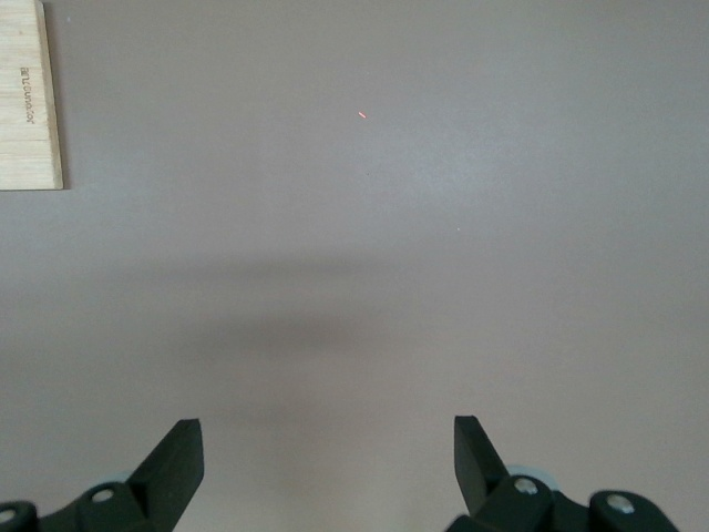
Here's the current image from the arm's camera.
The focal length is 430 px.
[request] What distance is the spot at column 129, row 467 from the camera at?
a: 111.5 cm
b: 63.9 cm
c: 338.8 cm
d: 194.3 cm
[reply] b
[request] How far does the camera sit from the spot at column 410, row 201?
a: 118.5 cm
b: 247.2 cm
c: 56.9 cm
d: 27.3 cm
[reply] c
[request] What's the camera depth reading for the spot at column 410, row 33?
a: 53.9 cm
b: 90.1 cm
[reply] a
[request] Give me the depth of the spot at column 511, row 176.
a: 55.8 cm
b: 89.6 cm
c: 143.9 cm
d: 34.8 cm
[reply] a
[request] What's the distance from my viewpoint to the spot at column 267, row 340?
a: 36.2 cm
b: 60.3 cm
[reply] b
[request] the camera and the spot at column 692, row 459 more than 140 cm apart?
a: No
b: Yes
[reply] a
